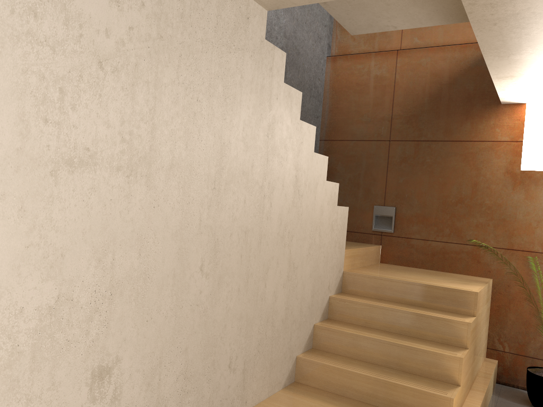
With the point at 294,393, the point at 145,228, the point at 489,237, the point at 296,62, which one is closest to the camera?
the point at 145,228

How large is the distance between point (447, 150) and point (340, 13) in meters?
1.89

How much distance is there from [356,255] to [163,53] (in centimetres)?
274

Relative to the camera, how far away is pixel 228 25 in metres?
2.36

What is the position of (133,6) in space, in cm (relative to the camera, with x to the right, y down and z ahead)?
(-54, -77, 184)

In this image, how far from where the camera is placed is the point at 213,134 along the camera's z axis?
7.62ft

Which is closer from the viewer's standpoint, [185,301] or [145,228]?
[145,228]

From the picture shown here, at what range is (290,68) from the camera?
4551mm

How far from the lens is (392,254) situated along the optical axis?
475cm

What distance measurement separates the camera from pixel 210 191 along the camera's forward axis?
2.33 meters

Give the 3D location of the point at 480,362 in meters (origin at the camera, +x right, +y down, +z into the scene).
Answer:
(1.72, 1.32, 3.88)

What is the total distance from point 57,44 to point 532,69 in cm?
307

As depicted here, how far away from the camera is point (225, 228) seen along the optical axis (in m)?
2.46

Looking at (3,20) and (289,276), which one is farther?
(289,276)

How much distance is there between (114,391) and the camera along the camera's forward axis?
1.90m

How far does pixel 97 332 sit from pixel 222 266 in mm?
802

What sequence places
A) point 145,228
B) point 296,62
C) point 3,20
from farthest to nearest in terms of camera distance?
1. point 296,62
2. point 145,228
3. point 3,20

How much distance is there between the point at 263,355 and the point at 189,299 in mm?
879

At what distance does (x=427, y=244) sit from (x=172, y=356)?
10.3ft

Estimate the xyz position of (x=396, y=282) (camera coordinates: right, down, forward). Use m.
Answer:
(0.99, 0.63, 3.72)

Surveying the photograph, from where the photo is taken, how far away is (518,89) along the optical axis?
150 inches

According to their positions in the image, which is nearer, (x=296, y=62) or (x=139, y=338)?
(x=139, y=338)

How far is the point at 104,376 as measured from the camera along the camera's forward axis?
72.8 inches
